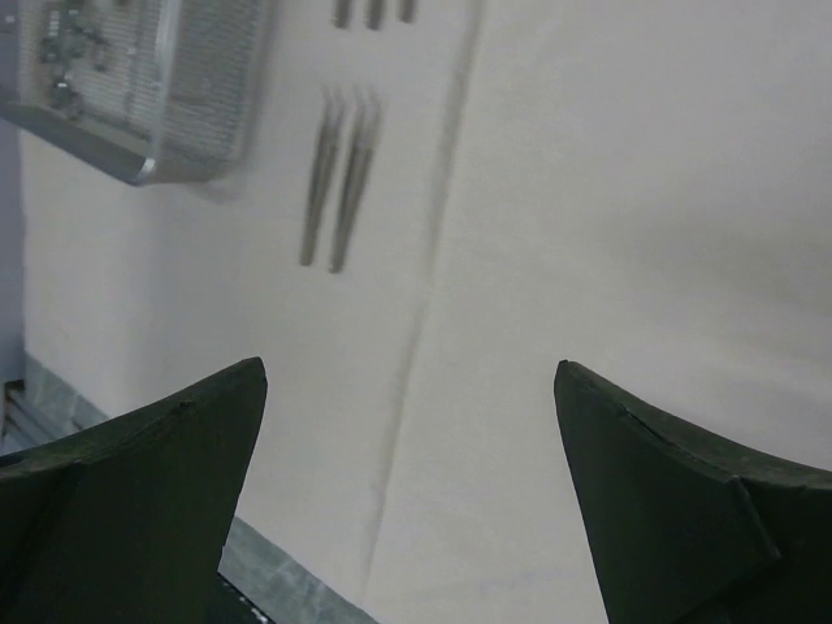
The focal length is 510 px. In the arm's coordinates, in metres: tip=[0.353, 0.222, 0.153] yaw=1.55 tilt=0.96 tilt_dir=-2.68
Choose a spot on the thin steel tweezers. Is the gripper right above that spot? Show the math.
Thin steel tweezers: pixel (336, 107)
Where the gripper would land: (565, 331)
Error right in the image ~ -0.151 m
Error up in the image ~ 0.139 m
Image right, in the arm's axes = (cos(yaw), sin(yaw)) = (cos(1.55), sin(1.55)) = (0.021, 1.000)
Image up, in the arm's axes = (-sin(yaw), cos(yaw)) = (-1.000, 0.021)
Move = error right * image right + error up * image up = -0.151 * (0.021, 1.000) + 0.139 * (-1.000, 0.021) = (-0.142, -0.148) m
New position = tip + move = (0.353, 0.222) + (-0.142, -0.148) = (0.211, 0.074) m
Distance to move = sqrt((-0.142)**2 + (-0.148)**2) = 0.205 m
Lined up (within 0.02 m)? 0.205 >= 0.02, so no
